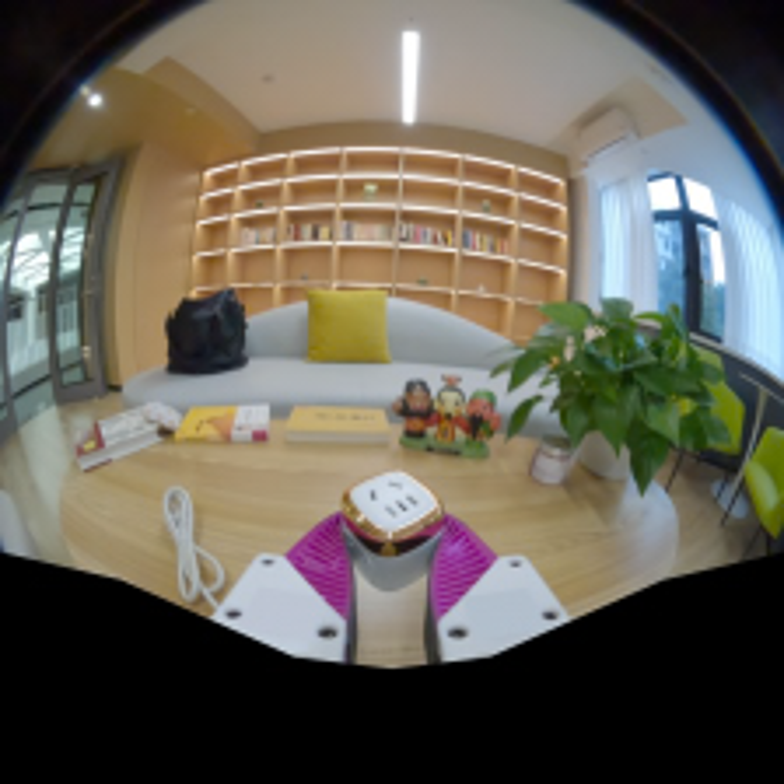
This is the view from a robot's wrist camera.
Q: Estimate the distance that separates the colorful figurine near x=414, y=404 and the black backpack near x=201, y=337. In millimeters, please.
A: 939 mm.
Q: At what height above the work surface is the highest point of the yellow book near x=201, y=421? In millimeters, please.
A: 23 mm.
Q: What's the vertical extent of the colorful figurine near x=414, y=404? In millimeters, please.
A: 118 mm.
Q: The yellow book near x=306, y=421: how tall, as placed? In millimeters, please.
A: 28 mm.
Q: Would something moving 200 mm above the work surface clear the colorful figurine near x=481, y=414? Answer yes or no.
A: Yes.
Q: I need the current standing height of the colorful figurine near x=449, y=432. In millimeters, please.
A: 131 mm.
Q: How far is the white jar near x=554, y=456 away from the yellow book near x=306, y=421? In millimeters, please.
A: 468 mm.
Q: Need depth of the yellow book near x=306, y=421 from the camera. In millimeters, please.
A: 596 mm.
